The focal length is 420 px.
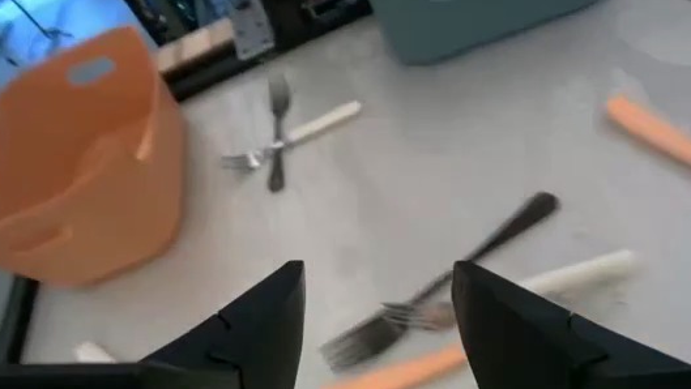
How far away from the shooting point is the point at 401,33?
1.454 feet

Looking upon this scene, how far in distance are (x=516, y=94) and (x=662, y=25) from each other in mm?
151

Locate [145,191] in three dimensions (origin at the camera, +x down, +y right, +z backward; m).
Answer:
(-0.003, -0.179, -0.376)

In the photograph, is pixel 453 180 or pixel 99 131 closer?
pixel 453 180

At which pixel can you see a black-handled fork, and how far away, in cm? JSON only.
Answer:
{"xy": [511, 233], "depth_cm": 32.5}

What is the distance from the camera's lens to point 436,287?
0.31 metres

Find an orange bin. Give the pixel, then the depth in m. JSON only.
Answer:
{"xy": [67, 157], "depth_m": 0.534}

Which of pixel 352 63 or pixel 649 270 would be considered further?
pixel 352 63

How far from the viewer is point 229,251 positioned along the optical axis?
1.305 feet

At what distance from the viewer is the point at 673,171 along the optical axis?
1.038 feet

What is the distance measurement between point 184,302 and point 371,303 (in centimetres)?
17.3

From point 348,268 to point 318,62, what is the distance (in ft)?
1.03

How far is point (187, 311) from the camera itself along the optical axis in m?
0.37

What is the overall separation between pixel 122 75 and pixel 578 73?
20.31 inches

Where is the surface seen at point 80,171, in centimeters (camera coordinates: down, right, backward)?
(-2.9, -34.3, -53.8)

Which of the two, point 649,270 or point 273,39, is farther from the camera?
point 273,39

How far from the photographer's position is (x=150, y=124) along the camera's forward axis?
1.395ft

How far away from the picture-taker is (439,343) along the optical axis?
291mm

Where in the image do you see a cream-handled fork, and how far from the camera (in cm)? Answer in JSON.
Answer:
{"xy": [593, 272], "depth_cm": 28.6}

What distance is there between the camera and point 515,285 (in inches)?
3.51

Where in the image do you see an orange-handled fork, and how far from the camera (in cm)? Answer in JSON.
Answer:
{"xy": [389, 379], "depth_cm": 27.4}
